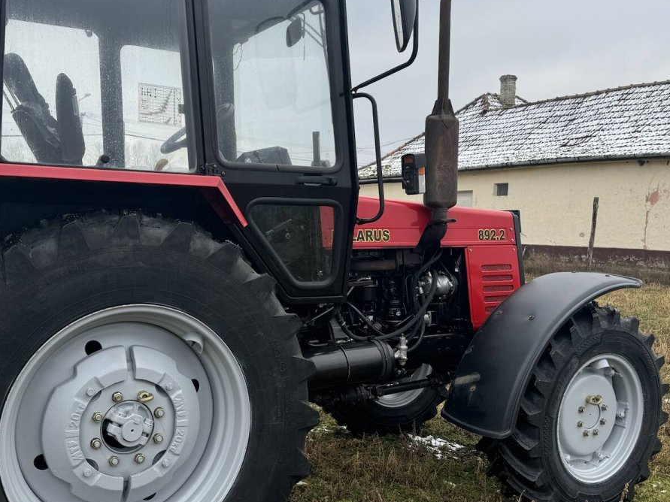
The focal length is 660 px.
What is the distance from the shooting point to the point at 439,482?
11.3 ft

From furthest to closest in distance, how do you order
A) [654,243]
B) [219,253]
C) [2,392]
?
[654,243] > [219,253] > [2,392]

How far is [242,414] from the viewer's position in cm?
232

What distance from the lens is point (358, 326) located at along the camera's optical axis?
3310mm

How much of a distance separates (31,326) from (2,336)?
86 millimetres

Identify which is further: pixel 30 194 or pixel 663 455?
pixel 663 455

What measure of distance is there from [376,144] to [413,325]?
42.1 inches

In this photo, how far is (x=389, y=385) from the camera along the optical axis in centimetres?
348

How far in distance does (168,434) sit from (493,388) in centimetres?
149

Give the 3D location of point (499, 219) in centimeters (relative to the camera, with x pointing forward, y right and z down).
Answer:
(386, 92, -17)

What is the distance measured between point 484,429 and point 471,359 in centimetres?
35

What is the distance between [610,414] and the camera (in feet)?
11.0

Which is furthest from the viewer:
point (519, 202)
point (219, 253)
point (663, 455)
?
point (519, 202)

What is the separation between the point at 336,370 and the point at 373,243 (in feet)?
2.23

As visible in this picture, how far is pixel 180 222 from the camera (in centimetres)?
221

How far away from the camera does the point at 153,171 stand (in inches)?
90.1

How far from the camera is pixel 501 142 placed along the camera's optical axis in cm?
1866

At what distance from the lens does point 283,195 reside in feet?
8.81

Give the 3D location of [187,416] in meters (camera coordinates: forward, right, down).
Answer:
(2.26, -0.52, 0.59)

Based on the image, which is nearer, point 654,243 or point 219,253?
point 219,253

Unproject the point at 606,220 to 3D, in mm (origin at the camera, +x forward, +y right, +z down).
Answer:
(15045, 5844, -644)

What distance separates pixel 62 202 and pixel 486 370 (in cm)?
198

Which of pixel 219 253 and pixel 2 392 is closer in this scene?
pixel 2 392
